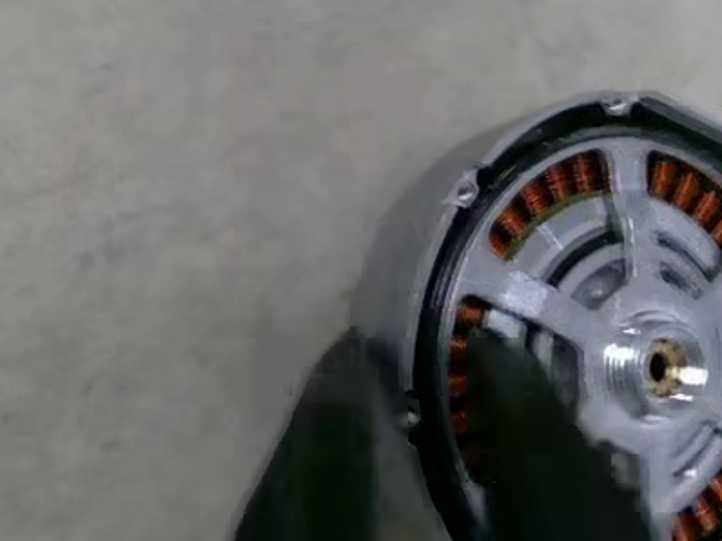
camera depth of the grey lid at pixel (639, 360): 10.7 centimetres
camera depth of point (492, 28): 14.5 centimetres
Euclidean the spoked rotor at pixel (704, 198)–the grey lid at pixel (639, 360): 3.4 centimetres
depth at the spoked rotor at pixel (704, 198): 12.2 centimetres
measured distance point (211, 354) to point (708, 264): 8.2 centimetres
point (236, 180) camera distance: 12.0 centimetres
